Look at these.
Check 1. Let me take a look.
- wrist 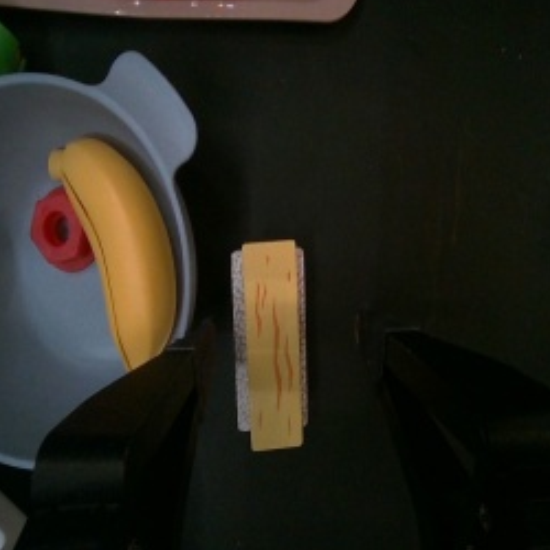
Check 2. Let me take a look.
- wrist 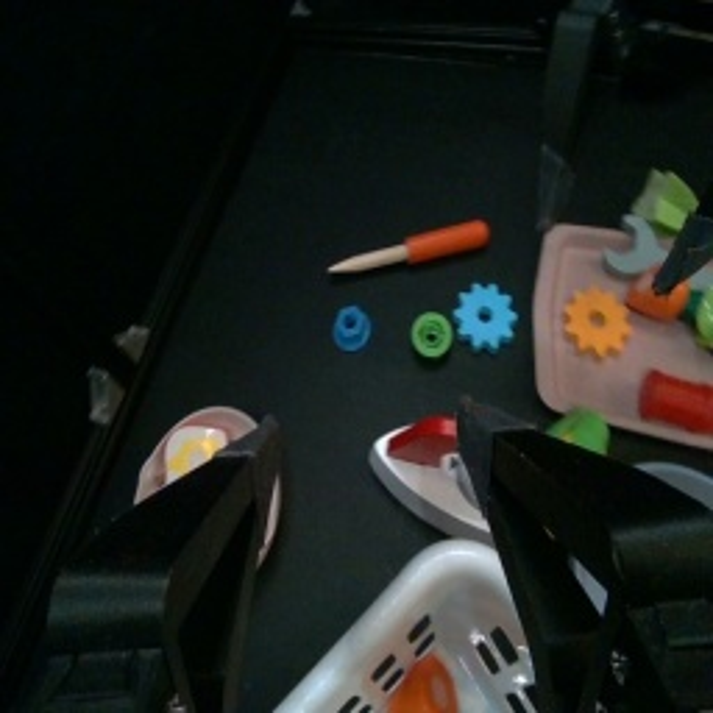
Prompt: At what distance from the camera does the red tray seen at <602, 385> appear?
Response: 14.0 inches.

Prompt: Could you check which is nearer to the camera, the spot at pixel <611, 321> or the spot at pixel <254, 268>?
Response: The spot at pixel <611, 321>.

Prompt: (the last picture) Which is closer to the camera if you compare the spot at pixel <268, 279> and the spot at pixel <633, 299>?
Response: The spot at pixel <633, 299>.

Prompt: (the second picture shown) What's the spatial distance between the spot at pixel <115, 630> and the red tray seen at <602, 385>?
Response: 14.7 inches.

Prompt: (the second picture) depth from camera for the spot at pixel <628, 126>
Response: 18.0 inches.

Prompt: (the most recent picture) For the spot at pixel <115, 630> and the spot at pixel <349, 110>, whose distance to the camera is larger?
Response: The spot at pixel <349, 110>.

